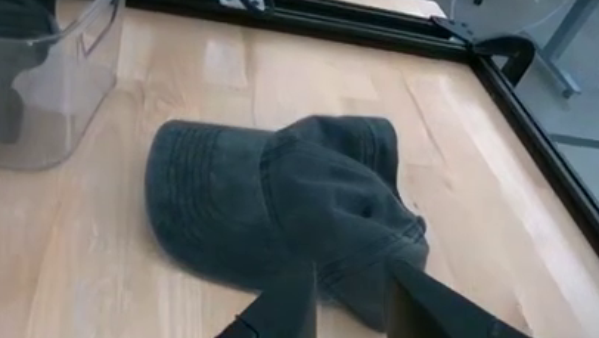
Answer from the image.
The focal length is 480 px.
| camera range to the table at (x=350, y=325) | 30.2 centimeters. |
| pixel (x=416, y=313) depth (from camera) | 7.9 centimeters. |
